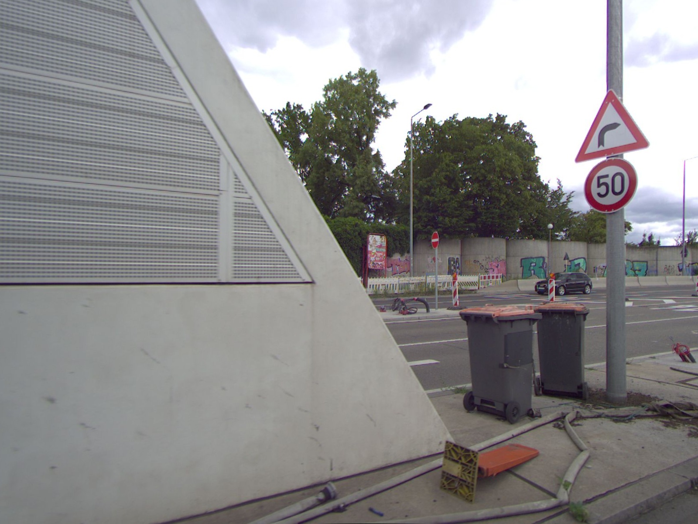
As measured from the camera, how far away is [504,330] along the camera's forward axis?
157 inches

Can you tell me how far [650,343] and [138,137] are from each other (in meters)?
10.3

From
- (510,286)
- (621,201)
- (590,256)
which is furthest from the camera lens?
(590,256)

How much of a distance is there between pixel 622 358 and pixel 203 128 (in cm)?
719

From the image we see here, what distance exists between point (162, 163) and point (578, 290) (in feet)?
101

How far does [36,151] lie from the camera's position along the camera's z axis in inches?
88.1

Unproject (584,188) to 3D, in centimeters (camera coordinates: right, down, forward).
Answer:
(275, -82, 487)

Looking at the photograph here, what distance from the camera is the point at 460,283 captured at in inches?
1136

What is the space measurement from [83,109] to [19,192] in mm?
506

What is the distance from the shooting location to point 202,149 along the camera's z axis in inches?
101

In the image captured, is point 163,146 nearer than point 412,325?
Yes

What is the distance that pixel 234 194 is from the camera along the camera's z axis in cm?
267

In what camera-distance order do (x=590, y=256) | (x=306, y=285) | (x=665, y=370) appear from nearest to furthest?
(x=306, y=285) < (x=665, y=370) < (x=590, y=256)

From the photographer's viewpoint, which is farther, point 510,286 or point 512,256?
point 512,256

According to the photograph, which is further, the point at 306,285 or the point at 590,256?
the point at 590,256

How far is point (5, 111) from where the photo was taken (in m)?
2.17

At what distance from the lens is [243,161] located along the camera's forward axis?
8.80 ft

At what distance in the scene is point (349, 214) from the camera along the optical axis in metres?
33.7

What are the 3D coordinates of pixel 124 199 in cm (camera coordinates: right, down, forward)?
(-121, -32, 240)

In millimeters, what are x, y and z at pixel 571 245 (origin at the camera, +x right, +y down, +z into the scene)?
(21365, -1525, 40072)

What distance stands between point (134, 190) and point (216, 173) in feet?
1.45

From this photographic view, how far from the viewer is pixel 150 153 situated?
2.47 m

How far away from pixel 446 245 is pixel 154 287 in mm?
35286
